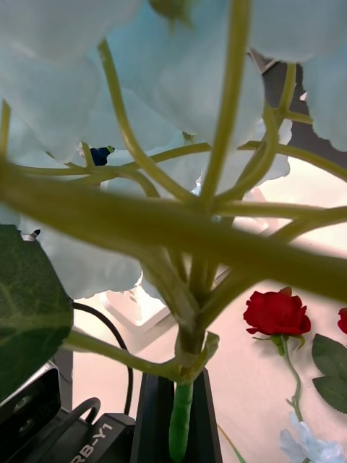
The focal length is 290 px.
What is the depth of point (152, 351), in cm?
55.4
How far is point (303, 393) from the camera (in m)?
0.360
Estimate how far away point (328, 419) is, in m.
0.329
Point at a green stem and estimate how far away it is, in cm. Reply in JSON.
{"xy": [296, 399], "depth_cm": 36.1}
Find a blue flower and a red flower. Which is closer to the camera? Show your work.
Blue flower: at (309, 447), depth ≈ 32.2 cm
Red flower: at (281, 312), depth ≈ 39.5 cm
Depths: 32.2 < 39.5
Closer to the camera: blue flower
